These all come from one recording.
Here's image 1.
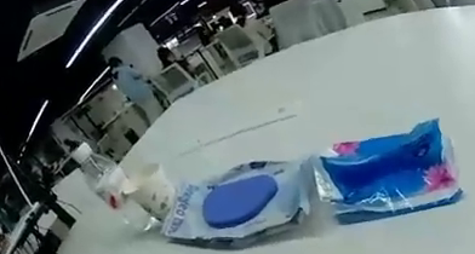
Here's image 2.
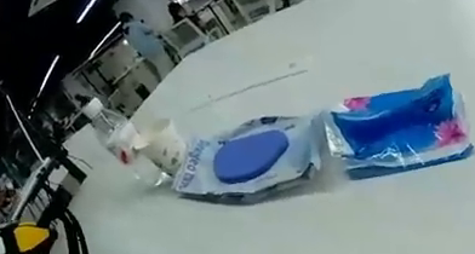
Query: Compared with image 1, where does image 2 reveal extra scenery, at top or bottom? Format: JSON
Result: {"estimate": "bottom"}
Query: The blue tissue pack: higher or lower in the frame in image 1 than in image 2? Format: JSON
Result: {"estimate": "lower"}
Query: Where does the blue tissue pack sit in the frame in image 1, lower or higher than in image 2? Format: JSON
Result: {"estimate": "lower"}
